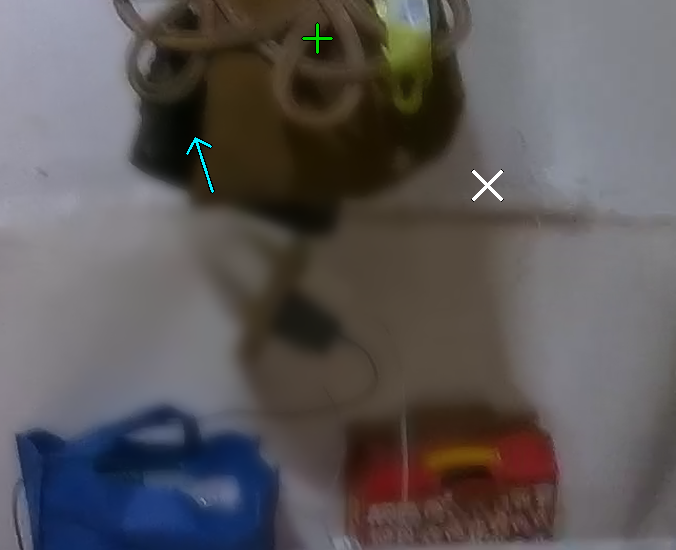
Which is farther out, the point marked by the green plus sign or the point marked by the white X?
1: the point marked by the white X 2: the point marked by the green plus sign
1: the point marked by the white X
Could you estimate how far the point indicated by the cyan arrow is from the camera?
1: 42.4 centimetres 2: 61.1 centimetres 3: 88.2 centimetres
2: 61.1 centimetres
